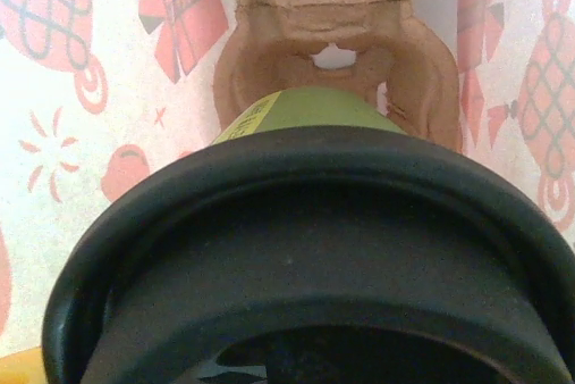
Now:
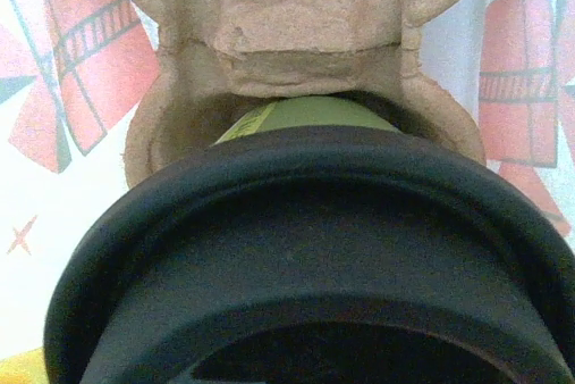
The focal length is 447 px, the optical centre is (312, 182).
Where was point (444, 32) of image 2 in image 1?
out of view
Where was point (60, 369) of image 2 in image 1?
on the gripper
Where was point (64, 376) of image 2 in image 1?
on the gripper
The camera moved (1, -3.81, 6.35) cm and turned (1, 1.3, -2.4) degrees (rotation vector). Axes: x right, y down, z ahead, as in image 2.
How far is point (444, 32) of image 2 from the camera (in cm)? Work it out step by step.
Same point in image 1: out of view, so can't triangulate
Depth by eye: about 14.9 cm
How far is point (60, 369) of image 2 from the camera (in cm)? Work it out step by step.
Same point in image 1: it moves with the camera, so can't triangulate
Depth by eye: about 6.9 cm
